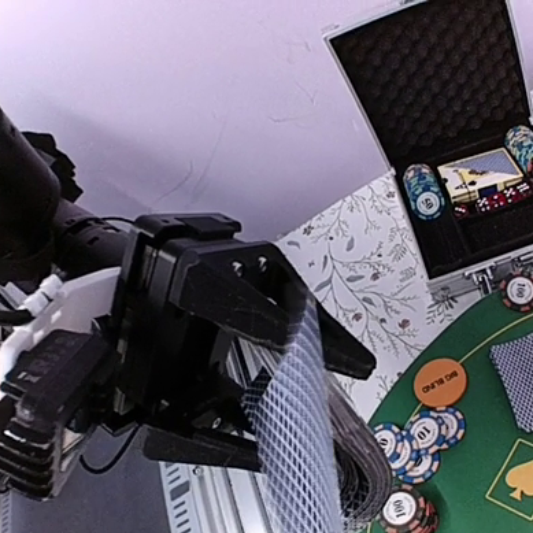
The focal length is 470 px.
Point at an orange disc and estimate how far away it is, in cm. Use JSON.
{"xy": [440, 382], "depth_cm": 40.8}
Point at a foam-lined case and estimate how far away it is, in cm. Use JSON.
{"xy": [432, 69], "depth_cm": 47.2}
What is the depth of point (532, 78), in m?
0.671
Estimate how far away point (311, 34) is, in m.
0.534
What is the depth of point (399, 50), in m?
0.447
